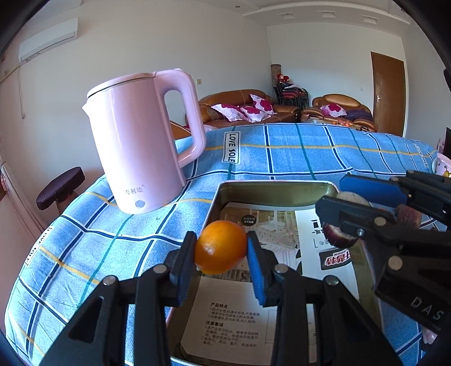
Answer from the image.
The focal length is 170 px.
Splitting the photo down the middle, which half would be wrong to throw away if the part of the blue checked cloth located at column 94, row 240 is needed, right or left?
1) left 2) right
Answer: 1
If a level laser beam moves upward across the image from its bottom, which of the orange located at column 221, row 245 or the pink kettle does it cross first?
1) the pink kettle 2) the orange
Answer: 2
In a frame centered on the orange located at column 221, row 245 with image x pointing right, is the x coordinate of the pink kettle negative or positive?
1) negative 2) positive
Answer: 1
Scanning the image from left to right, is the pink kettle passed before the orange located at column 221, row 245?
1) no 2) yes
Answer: 2
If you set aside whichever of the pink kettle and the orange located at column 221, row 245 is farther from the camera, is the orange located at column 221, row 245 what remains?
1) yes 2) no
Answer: 1
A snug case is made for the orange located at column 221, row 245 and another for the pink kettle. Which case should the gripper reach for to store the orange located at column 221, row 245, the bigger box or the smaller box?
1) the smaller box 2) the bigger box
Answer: 1
